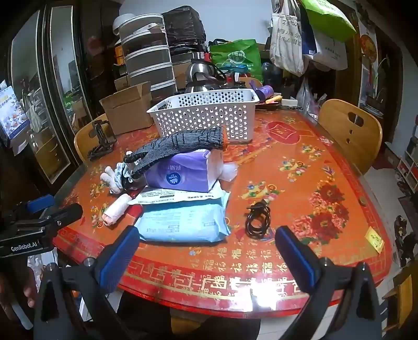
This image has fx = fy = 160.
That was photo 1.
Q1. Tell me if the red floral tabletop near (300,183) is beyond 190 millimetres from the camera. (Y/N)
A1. Y.

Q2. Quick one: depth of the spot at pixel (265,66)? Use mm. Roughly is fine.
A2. 974 millimetres.

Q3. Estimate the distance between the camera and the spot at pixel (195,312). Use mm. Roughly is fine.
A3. 159 millimetres.

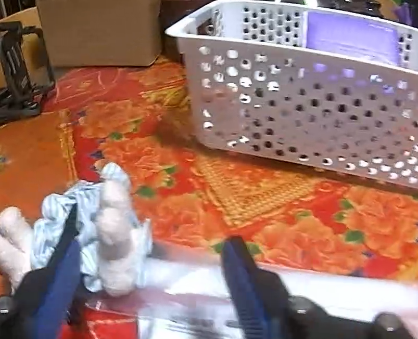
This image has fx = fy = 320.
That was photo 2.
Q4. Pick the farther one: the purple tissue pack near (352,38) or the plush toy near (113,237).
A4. The purple tissue pack.

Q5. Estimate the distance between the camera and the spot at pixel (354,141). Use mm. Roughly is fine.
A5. 255 millimetres.

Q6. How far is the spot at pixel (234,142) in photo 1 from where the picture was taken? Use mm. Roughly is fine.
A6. 430 millimetres.

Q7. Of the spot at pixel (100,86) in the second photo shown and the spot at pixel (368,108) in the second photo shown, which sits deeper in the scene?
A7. The spot at pixel (100,86) in the second photo shown.

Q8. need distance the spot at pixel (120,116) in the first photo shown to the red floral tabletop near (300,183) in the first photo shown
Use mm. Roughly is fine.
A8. 721 millimetres.

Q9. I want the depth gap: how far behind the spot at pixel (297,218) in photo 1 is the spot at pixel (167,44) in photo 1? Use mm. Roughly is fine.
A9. 348 millimetres.

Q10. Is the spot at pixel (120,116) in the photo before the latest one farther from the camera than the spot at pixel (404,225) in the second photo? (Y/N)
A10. Y.

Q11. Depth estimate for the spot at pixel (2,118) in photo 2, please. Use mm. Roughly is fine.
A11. 376 millimetres.

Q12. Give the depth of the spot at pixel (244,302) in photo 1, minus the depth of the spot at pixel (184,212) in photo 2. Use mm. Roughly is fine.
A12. -112 millimetres.

